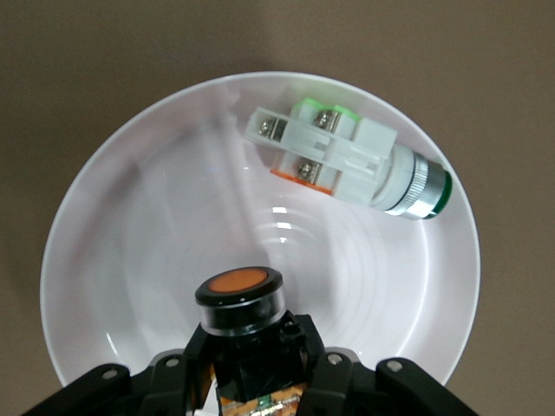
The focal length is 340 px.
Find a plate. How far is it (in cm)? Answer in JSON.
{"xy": [178, 203], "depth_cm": 14.1}
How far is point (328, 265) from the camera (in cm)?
15.8
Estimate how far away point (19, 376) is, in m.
0.145
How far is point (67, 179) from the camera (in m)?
0.135
